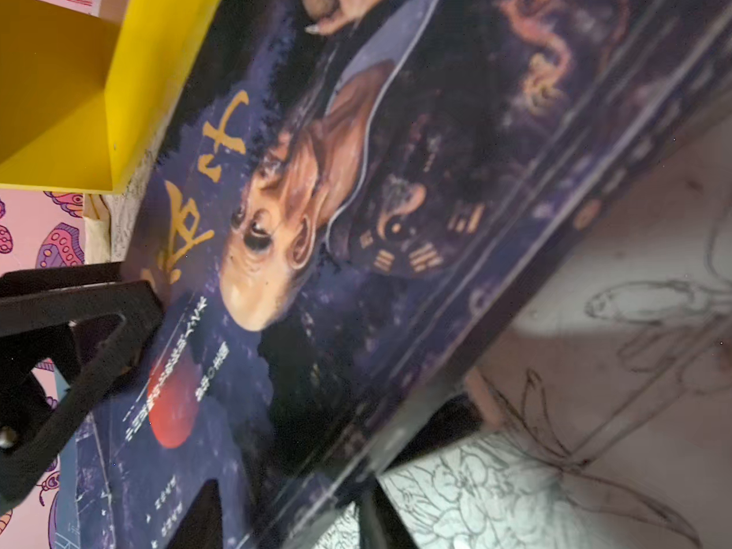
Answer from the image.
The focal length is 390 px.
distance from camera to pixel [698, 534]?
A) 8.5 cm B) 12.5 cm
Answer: A) 8.5 cm
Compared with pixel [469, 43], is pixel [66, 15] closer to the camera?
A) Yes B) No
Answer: B) No
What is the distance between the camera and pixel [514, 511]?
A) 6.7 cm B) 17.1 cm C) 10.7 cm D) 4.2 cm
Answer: C) 10.7 cm
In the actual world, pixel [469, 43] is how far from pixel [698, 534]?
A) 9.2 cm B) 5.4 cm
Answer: A) 9.2 cm
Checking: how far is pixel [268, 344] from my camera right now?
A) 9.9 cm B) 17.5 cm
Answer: A) 9.9 cm
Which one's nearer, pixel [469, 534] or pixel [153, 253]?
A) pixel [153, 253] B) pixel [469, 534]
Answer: B) pixel [469, 534]
